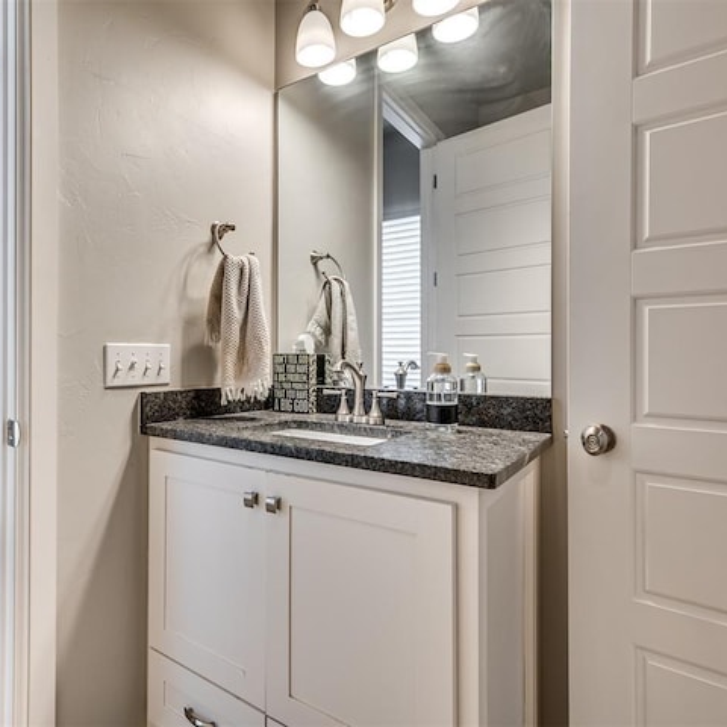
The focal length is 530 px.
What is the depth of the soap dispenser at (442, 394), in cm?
142.4
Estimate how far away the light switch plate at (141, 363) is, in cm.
142.2
